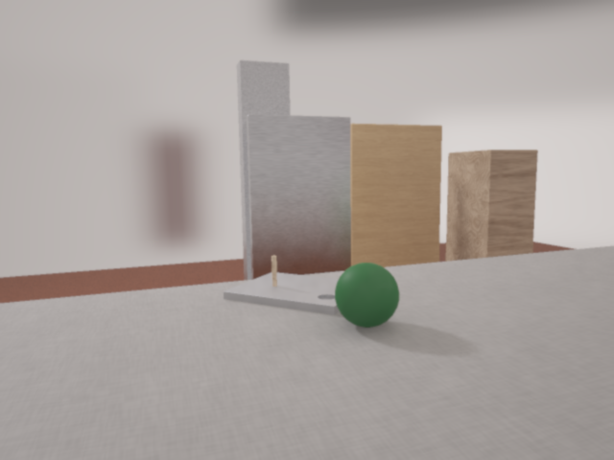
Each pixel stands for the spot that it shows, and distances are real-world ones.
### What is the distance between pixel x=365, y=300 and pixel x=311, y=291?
Roughly 5.6 inches

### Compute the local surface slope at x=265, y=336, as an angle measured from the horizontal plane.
Roughly 0 degrees

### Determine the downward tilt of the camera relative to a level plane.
Roughly 7 degrees

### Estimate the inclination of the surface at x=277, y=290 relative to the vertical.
Roughly 89 degrees

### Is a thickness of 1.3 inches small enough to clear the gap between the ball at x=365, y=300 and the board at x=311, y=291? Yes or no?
No

